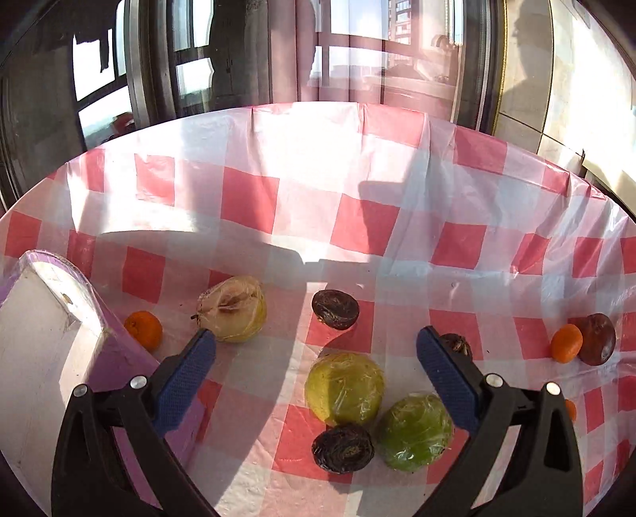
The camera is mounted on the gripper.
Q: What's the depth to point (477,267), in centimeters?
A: 23.4 cm
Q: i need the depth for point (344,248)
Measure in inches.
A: 9.4 in
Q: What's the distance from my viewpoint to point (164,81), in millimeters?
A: 193 mm
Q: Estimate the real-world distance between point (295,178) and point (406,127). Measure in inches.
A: 4.0 in
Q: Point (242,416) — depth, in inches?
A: 6.1 in
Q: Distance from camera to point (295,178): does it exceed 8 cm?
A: yes
